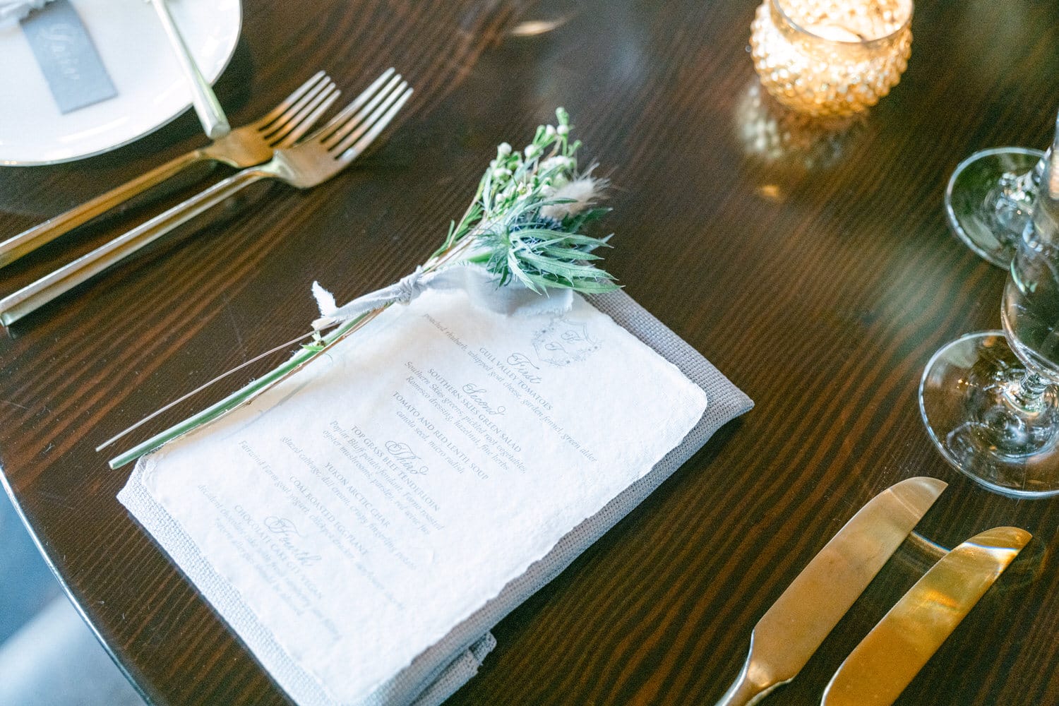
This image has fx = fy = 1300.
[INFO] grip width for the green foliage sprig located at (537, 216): 6.5 cm
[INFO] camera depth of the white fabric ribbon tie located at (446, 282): 53.5 cm
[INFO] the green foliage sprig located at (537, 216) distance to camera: 52.9 cm
